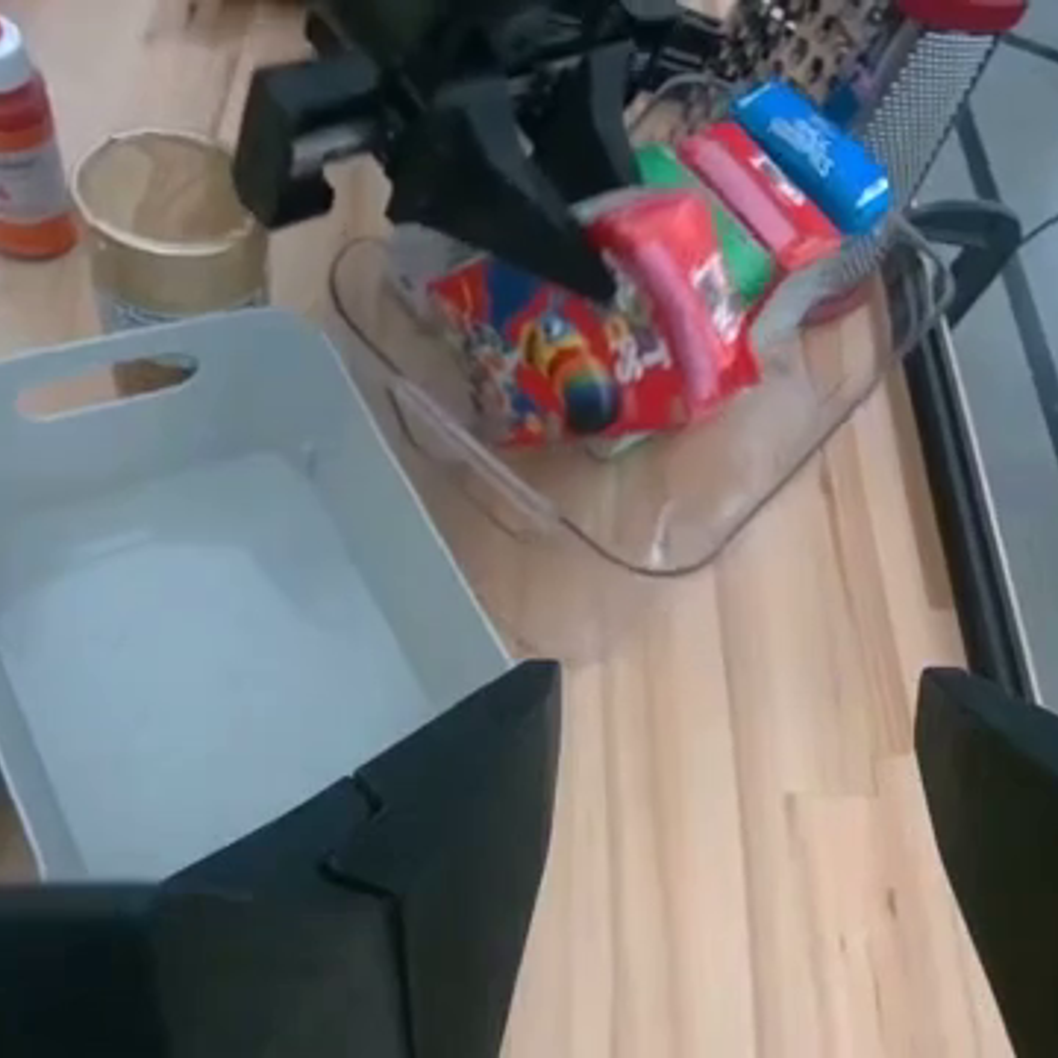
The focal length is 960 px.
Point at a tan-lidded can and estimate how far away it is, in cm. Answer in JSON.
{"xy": [177, 236], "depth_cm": 31.6}
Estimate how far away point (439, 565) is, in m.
0.322
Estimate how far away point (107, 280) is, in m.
0.311
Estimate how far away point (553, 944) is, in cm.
34.4
